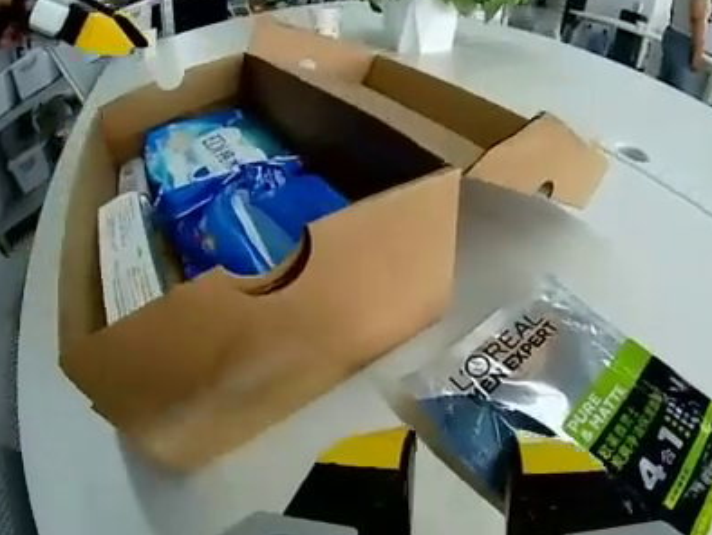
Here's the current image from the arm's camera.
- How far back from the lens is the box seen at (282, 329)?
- 5.0 inches.
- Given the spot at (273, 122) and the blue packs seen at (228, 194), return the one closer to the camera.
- The blue packs seen at (228, 194).
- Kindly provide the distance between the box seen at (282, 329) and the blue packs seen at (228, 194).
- 4.4 inches.
